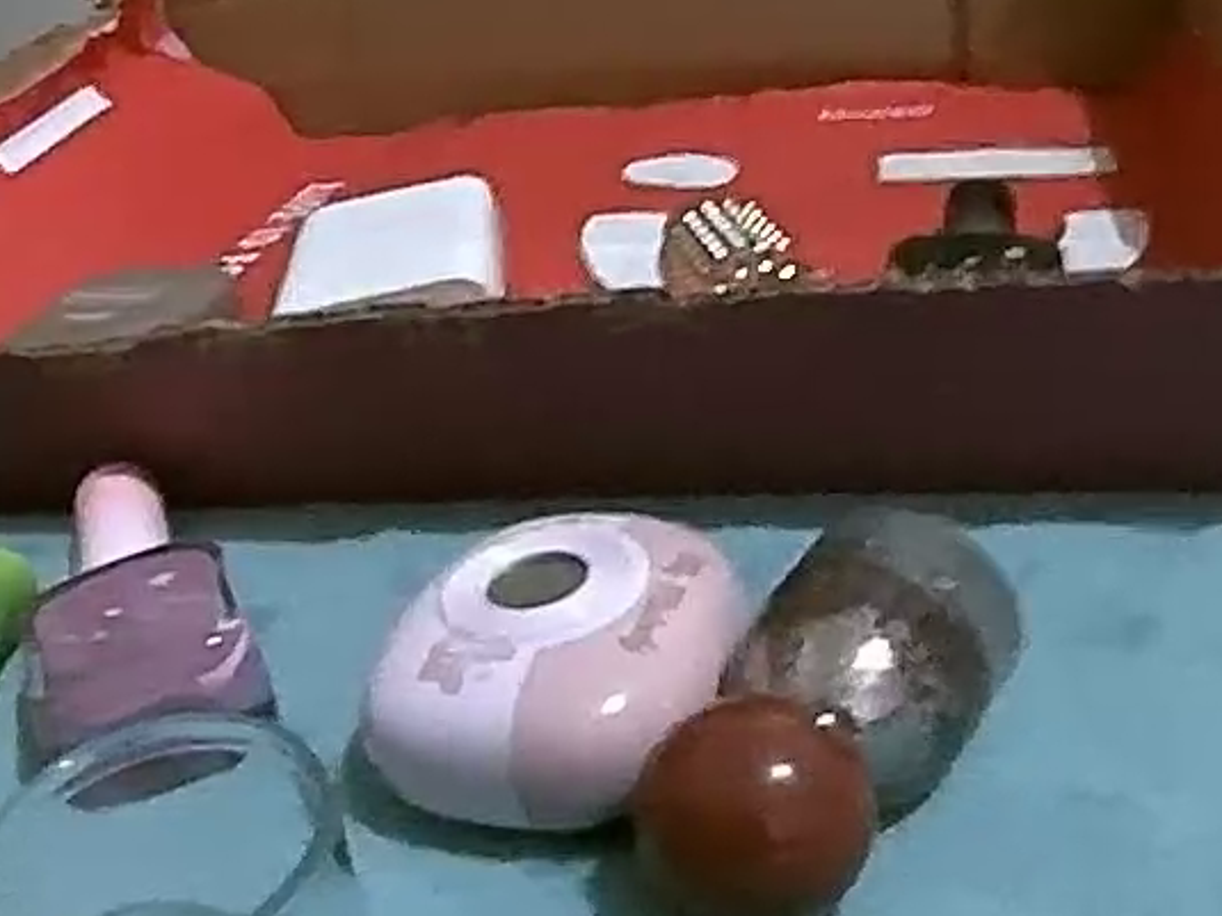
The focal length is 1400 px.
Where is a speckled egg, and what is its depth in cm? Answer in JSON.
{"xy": [891, 640], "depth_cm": 16.0}
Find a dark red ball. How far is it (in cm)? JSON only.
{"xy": [754, 823], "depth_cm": 14.2}
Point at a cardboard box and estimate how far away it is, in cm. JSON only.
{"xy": [560, 400], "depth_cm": 21.7}
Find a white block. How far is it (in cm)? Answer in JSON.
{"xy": [400, 252], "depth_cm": 26.5}
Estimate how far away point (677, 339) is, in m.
0.204
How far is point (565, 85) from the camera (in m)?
0.444
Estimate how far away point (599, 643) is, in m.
0.163
